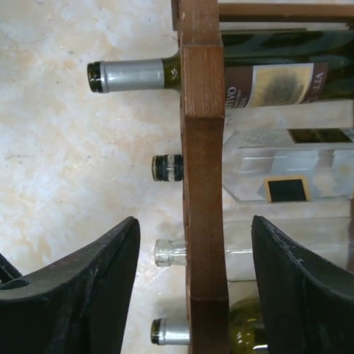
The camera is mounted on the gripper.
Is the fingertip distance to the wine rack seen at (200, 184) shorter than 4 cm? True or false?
true
